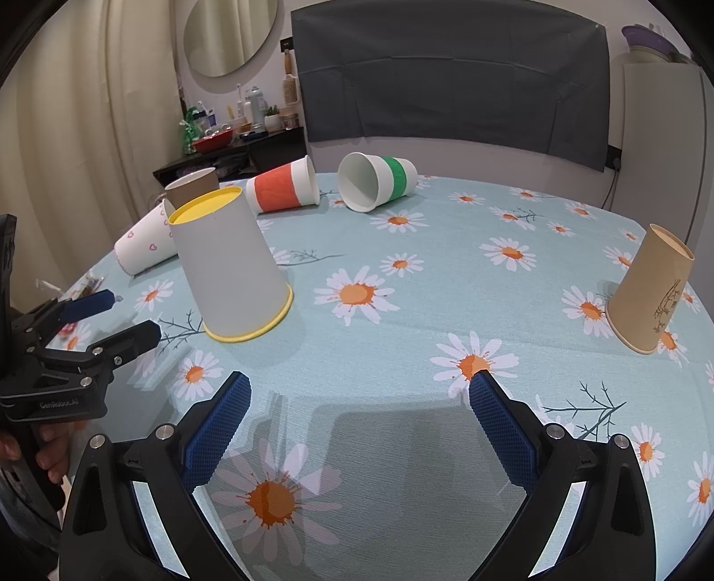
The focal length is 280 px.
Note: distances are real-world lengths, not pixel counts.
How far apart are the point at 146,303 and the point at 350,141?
0.944 metres

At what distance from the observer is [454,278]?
0.217 meters

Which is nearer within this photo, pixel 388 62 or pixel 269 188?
pixel 269 188

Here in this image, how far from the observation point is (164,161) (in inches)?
37.43

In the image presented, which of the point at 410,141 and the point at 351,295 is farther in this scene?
the point at 410,141

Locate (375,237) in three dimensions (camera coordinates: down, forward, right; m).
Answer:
(-0.054, 0.279, 0.019)

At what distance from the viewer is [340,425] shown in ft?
0.425

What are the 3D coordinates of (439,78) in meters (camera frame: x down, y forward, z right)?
(-0.702, 0.683, 0.272)

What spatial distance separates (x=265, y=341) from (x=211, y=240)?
3.02 inches

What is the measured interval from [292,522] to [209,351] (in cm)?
13.0

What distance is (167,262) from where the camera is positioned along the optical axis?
0.291m

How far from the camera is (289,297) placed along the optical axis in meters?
0.208

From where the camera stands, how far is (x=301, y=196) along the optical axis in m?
0.337

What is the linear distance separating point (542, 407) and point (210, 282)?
8.28 inches

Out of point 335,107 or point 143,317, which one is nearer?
point 143,317

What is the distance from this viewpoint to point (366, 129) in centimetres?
89.3

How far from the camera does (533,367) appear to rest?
142mm
